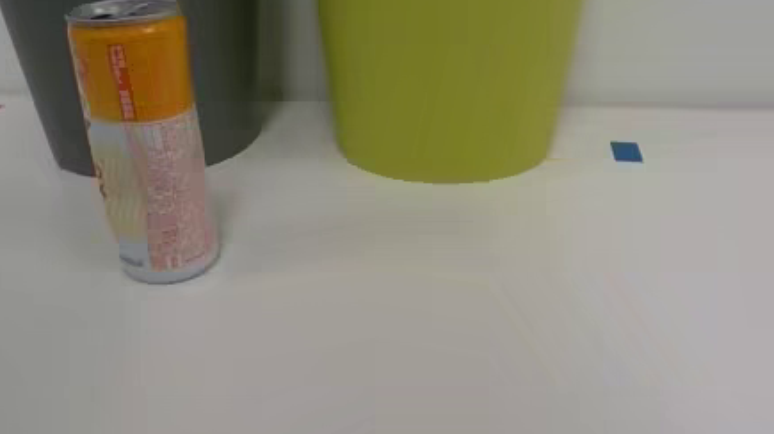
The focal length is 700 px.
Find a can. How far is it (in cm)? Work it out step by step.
Pixel: (134, 84)
Edges: (91, 148), (200, 131)
Span in pixels = √((200 - 91)² + (148 - 131)²) = 110 px
True span ≈ 5.2 cm
Distance from the camera = focal length × true span / span in pixels = 700 × 5.2 / 110 = 33.1 cm
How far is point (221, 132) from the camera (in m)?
0.502
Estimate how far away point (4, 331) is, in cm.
33.3
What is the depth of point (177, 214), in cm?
34.4
